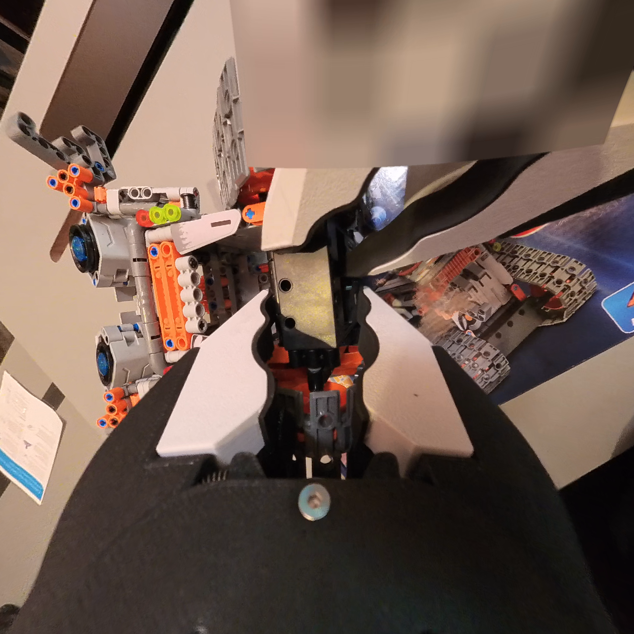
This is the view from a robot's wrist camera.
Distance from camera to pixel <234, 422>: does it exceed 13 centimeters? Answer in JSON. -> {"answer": false}
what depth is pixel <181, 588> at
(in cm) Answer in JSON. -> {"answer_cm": 4.0}
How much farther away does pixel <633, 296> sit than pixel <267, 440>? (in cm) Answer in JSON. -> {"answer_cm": 8.9}
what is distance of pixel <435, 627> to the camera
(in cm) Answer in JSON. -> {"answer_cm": 3.6}
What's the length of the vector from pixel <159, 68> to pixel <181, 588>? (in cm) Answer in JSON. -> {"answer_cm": 42.5}
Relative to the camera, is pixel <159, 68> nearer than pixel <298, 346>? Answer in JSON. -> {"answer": false}
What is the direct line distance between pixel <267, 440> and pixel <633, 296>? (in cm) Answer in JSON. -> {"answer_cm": 23.2}
